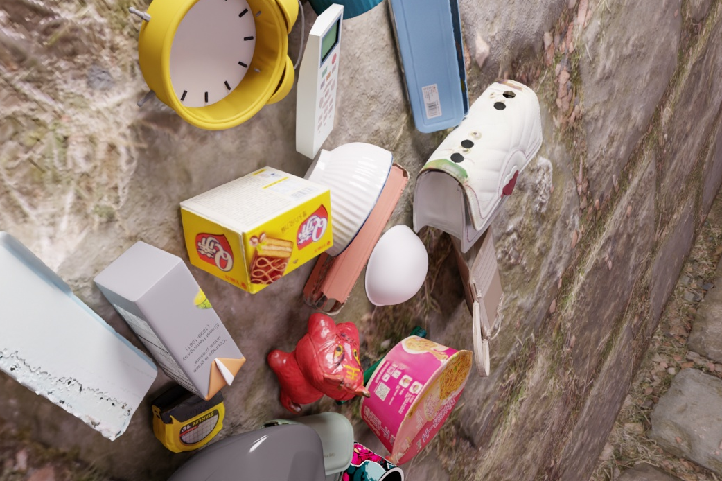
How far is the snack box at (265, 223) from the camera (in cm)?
55.6
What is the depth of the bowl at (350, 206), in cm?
62.4
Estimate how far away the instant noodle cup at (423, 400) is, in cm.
86.5
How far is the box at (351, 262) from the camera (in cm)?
71.3
